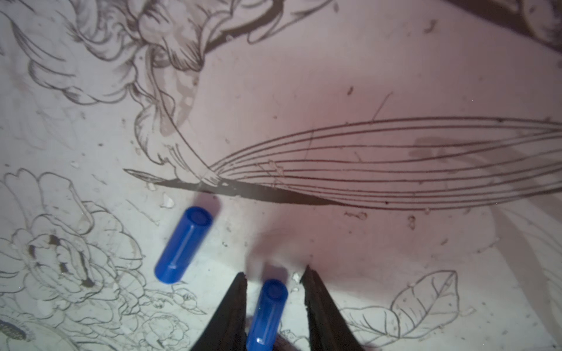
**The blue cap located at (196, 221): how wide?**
1.3 cm

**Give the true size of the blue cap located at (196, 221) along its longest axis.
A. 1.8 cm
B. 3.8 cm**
B

